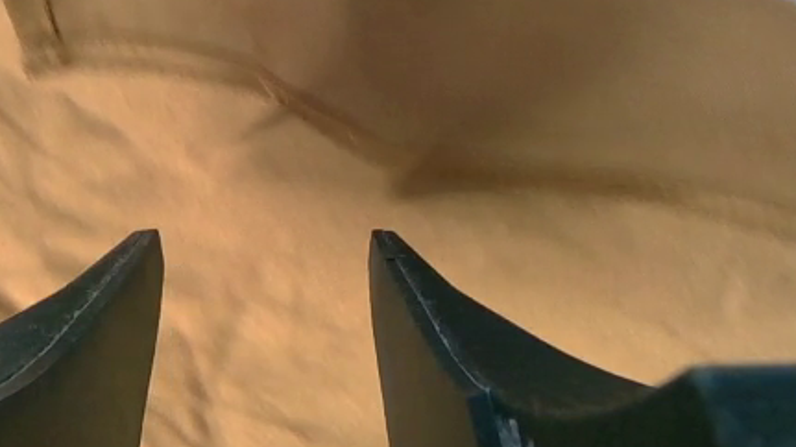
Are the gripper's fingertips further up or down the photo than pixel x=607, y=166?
Down
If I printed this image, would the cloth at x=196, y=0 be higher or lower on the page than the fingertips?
Higher
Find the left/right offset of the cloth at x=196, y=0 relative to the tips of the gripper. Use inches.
0.6 inches left
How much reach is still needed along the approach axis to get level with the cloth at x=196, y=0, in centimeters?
About 4.4 centimeters
